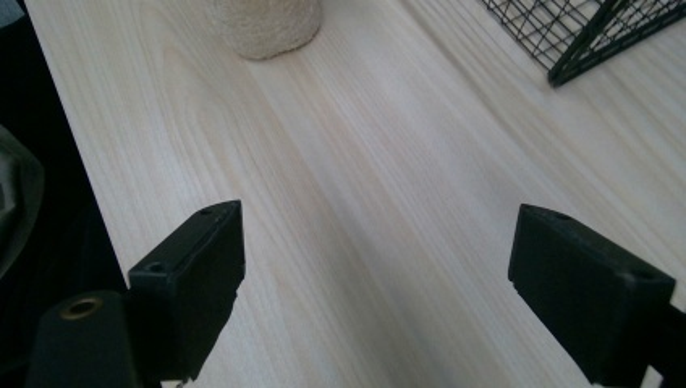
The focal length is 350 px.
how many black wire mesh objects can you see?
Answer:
one
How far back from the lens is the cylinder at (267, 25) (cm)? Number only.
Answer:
18.6
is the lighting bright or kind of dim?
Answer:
kind of dim
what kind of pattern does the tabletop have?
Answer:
light wood grain
